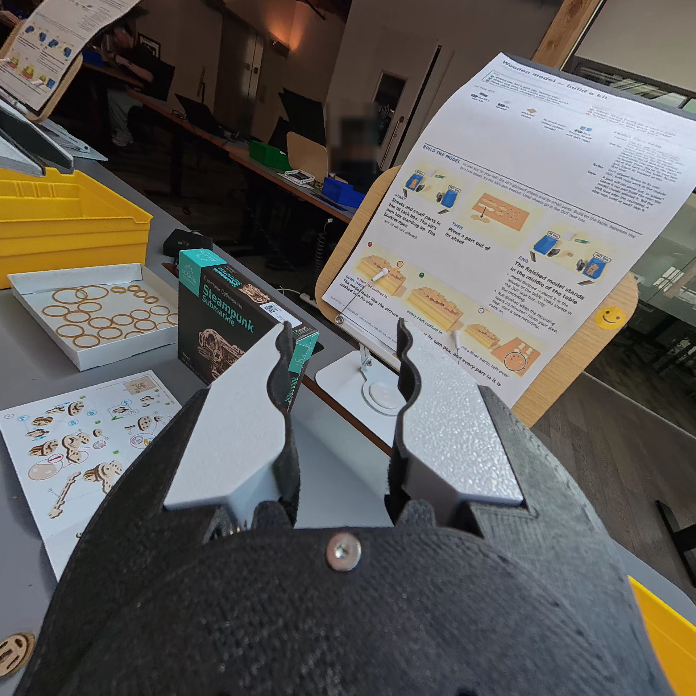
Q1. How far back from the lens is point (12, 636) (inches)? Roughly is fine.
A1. 8 inches

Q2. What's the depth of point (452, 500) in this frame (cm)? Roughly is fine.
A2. 6 centimeters

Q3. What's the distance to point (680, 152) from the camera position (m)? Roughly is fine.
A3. 0.31 meters

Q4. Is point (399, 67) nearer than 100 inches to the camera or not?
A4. No

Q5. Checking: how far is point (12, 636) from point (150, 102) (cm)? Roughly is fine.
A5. 313 centimeters

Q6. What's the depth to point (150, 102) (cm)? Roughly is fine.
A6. 220 centimeters

